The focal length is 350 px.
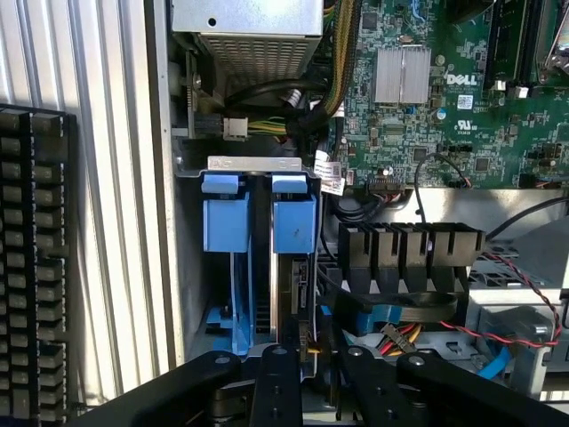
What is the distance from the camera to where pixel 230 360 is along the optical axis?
0.327ft

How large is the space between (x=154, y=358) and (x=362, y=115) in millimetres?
325

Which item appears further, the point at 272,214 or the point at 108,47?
the point at 108,47

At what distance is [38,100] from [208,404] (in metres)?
0.325

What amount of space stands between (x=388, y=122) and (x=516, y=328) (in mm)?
183

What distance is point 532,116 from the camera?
1.004ft

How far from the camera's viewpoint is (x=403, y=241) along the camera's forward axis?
0.248 metres

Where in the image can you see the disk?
(289, 294)

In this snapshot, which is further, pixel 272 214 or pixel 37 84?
pixel 37 84

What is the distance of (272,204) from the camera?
17.6cm

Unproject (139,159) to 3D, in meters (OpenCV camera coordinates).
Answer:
(-0.134, -0.053, 0.322)

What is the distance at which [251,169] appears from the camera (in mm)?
168

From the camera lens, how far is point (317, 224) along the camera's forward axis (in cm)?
18.0

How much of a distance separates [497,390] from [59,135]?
0.330 m

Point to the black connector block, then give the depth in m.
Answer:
(409, 250), 0.247 m

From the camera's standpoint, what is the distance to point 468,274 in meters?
0.254

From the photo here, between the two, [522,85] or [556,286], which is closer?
[556,286]

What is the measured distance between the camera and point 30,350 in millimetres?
321

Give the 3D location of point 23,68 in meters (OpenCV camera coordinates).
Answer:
(-0.224, -0.128, 0.297)
